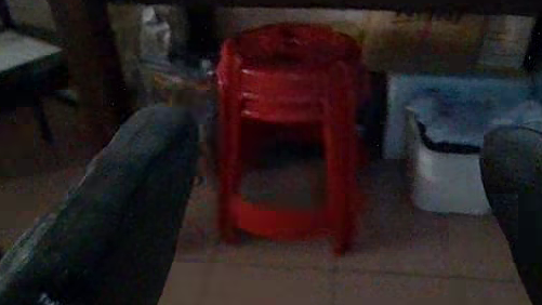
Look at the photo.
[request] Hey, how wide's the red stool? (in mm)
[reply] about 290 millimetres
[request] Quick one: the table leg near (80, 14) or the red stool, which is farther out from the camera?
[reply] the red stool
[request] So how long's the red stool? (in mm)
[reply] about 477 millimetres
